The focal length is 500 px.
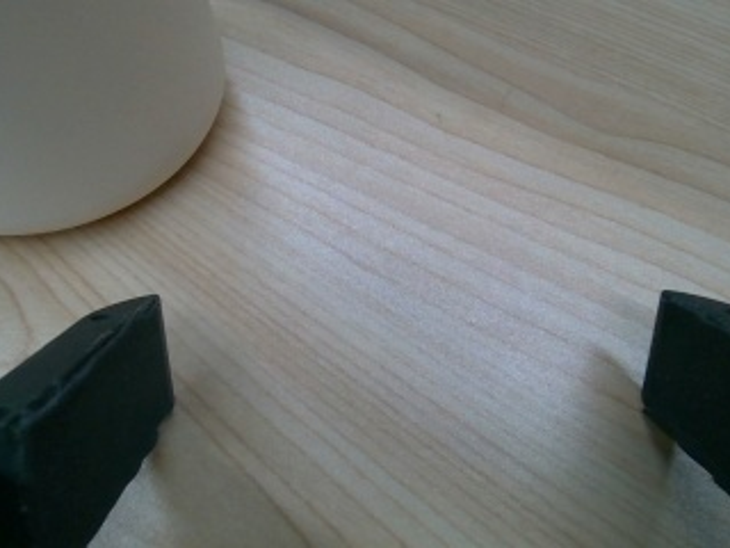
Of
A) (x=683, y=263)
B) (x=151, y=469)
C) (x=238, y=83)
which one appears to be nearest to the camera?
(x=151, y=469)

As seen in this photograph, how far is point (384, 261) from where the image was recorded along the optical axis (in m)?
0.114

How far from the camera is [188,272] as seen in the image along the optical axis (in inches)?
4.42

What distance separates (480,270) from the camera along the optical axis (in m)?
0.113

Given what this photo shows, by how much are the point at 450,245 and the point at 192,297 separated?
6.0cm

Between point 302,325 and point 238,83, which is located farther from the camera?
point 238,83

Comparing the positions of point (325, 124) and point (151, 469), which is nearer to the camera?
point (151, 469)

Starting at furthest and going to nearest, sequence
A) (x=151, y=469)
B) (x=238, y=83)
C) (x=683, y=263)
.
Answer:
(x=238, y=83) > (x=683, y=263) > (x=151, y=469)

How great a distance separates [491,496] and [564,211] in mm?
68

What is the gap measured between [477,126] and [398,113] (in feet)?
0.071

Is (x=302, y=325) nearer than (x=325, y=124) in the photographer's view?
Yes

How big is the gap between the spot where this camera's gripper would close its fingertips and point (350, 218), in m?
0.024

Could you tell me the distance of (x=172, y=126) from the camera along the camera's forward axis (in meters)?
0.110

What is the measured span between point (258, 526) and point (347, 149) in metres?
0.089

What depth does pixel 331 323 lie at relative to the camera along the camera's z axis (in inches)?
4.21

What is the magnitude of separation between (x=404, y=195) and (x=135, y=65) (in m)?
0.064

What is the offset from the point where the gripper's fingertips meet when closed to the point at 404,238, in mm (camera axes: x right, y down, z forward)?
(1, -15, 4)

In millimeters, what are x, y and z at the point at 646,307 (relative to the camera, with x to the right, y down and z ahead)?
(62, 7, 109)

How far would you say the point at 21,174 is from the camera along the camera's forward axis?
0.311 ft

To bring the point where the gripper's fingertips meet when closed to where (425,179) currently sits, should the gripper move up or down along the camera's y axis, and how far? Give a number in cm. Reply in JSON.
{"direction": "up", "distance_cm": 3.0}

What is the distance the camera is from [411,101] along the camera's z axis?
0.449ft

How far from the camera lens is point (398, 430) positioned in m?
0.097

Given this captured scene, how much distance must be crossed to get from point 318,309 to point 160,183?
0.158ft

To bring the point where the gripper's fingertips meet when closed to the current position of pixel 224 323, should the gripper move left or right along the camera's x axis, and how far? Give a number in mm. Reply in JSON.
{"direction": "left", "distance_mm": 39}

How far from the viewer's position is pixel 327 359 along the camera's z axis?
0.103 m

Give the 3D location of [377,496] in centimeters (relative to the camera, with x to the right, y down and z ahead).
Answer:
(0.2, 4.1, 9.2)

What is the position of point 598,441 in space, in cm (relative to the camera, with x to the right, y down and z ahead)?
(4.6, 3.3, 9.6)
